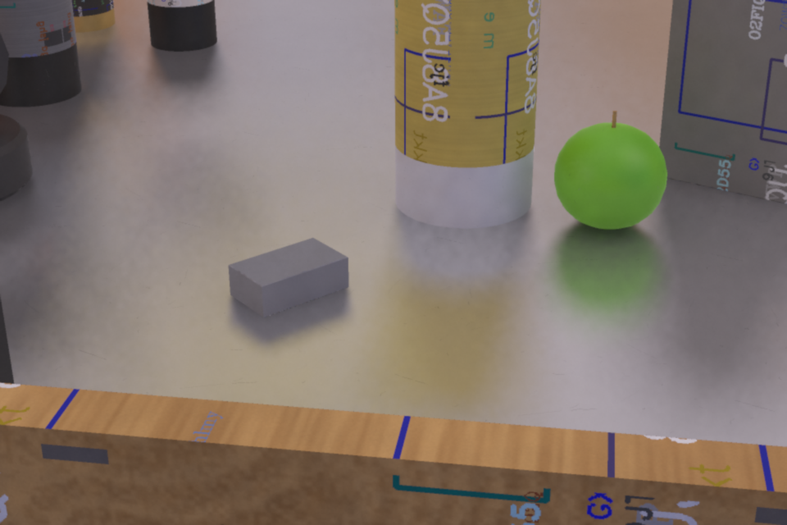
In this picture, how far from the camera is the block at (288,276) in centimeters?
Around 67.7 centimeters
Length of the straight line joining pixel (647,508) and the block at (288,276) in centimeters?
Around 38.6 centimeters
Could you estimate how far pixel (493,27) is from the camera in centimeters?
Around 72.5 centimeters
